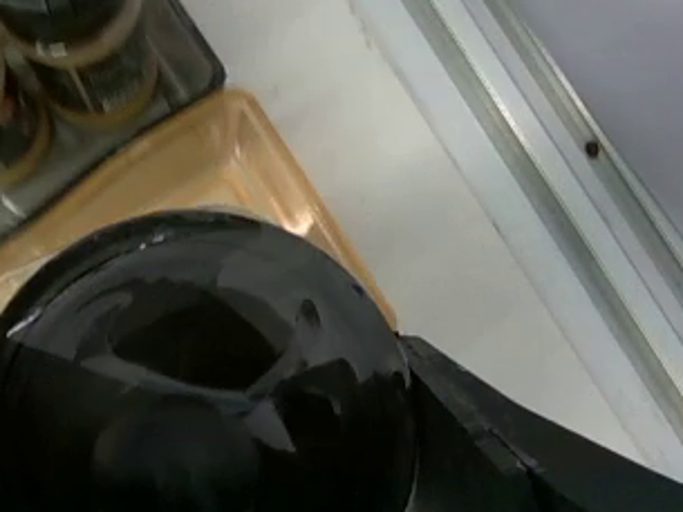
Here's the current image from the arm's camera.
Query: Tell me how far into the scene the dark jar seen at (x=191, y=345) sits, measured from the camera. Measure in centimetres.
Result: The dark jar seen at (x=191, y=345) sits about 11.7 cm away.
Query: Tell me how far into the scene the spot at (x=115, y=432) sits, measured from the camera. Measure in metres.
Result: Roughly 0.114 m.
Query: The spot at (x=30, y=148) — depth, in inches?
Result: 10.5 in, roughly.
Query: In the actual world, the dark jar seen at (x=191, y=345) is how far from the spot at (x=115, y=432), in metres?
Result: approx 0.015 m
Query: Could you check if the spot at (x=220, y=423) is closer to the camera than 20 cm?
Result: yes
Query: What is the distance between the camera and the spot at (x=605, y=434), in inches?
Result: Looks like 12.2 in.
